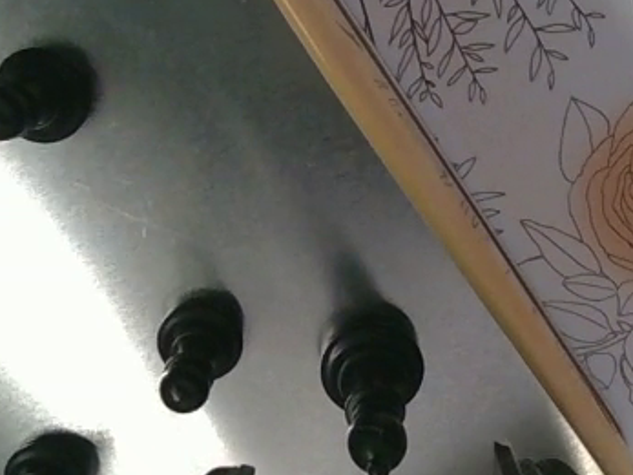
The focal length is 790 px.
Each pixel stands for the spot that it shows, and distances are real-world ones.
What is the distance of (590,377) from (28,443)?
0.12 meters

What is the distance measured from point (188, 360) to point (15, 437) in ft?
0.16

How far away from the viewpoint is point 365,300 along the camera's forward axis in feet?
0.49

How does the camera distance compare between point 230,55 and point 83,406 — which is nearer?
point 230,55

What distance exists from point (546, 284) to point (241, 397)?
65 mm

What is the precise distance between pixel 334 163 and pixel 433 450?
0.06 metres

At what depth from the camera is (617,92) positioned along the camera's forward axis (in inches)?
5.55

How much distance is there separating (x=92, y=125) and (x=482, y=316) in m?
0.08

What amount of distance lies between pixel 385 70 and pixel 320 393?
6.4 cm

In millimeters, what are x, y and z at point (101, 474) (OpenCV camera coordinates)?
(-44, 48, 164)

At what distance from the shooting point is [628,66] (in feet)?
0.46

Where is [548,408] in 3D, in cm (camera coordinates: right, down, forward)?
(4.8, 3.5, 15.8)

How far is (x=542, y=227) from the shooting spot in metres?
0.15

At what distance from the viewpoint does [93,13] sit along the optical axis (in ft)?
0.44

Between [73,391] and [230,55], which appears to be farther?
[73,391]

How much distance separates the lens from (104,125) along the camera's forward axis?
0.14m

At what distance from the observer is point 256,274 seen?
150mm

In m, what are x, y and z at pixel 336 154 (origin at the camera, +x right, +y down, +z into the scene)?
(0.004, -0.015, 0.142)

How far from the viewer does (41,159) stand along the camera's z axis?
5.62 inches

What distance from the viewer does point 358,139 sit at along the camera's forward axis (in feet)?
0.46

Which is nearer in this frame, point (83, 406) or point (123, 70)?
point (123, 70)
